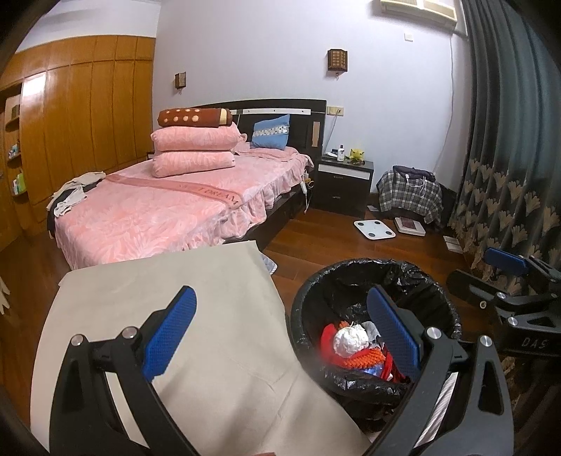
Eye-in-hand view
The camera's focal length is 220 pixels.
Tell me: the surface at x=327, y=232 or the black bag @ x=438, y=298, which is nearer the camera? the black bag @ x=438, y=298
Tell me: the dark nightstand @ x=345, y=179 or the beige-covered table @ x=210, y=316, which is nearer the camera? the beige-covered table
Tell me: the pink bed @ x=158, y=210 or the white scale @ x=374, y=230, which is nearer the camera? the pink bed
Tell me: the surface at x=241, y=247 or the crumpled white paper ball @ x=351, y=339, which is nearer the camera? the crumpled white paper ball @ x=351, y=339
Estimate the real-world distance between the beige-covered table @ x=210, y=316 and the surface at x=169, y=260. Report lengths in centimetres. 21.6cm
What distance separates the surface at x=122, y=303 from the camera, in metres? 0.346m
